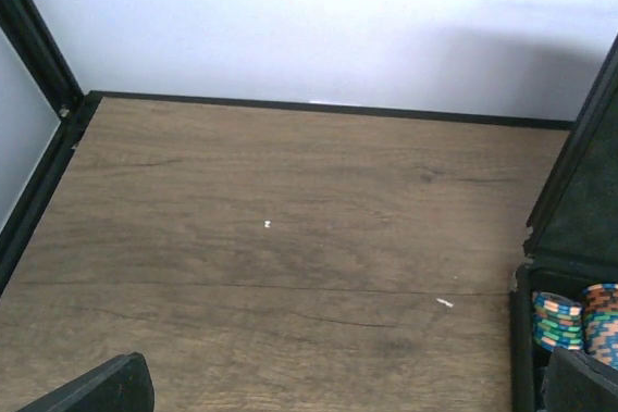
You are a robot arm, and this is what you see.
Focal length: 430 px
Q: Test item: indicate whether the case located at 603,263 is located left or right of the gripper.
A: Right
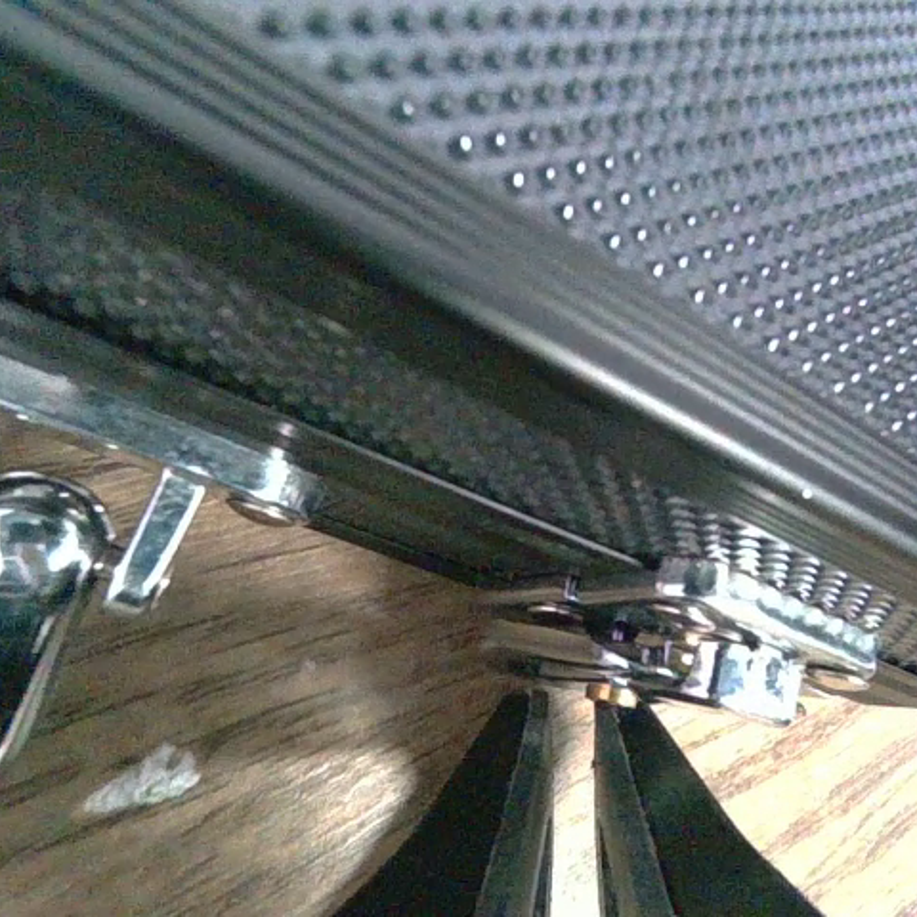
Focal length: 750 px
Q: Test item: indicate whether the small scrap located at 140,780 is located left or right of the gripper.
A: Left
